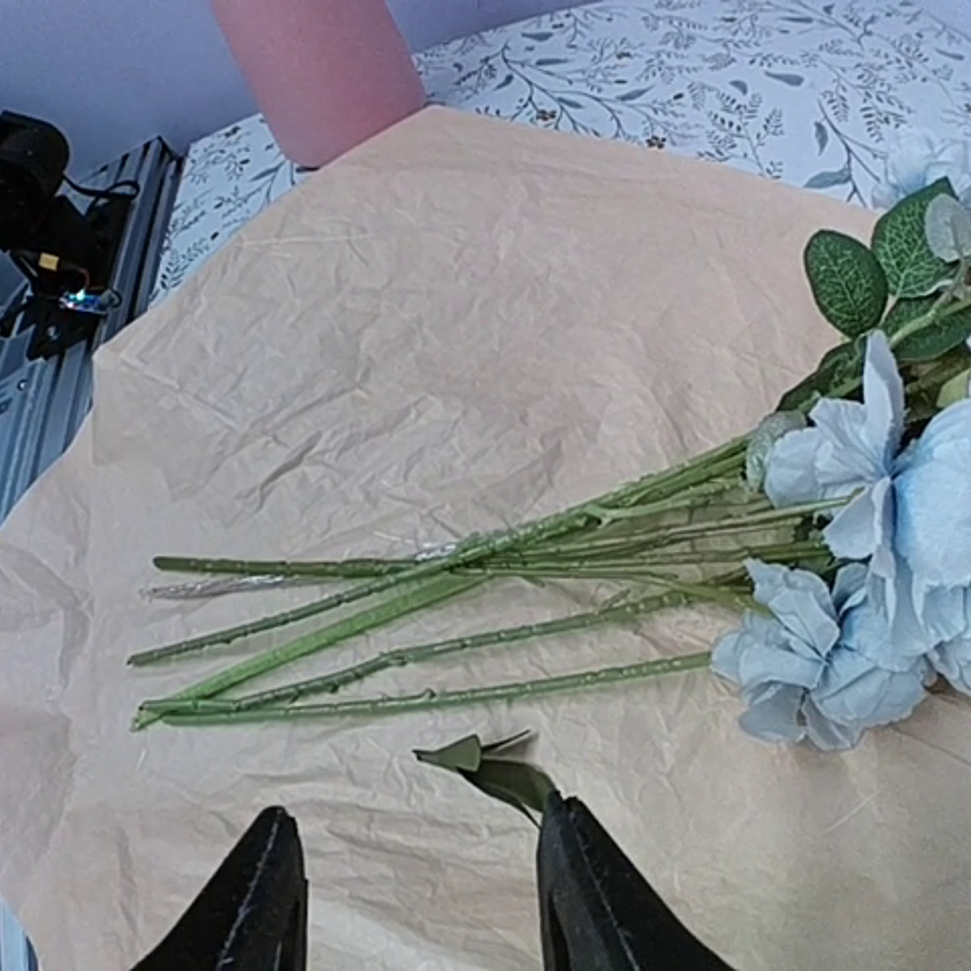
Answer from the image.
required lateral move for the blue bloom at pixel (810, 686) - Right.
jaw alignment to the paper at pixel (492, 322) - 3.9 cm right and 1.7 cm up.
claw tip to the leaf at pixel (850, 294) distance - 20.5 cm.
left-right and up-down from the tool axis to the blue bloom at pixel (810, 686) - 11.8 cm right and 4.3 cm down.
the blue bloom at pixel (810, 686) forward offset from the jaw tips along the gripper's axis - 7.1 cm.
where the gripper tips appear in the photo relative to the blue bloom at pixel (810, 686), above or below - Below.
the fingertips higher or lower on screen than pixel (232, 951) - Higher.
